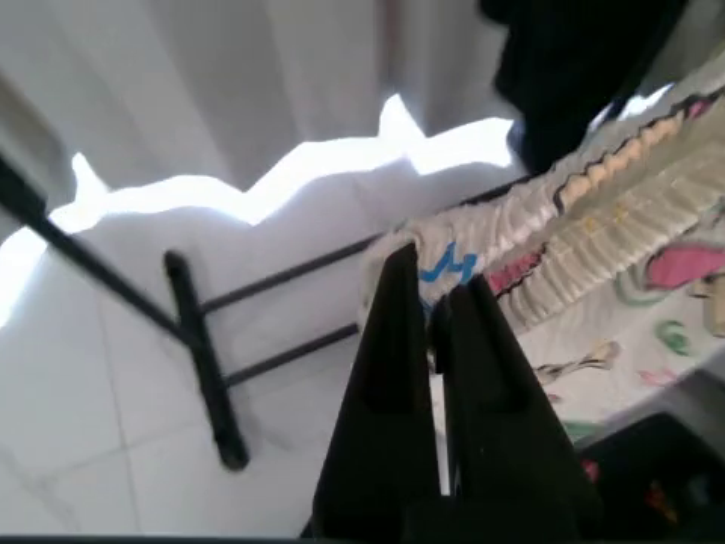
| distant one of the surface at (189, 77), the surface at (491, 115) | The surface at (491, 115). |
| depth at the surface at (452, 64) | 0.911m. |
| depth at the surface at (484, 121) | 1.011m. |
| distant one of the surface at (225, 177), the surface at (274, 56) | The surface at (225, 177). |
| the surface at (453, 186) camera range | 0.959m. |
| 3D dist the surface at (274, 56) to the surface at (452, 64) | 0.354m. |
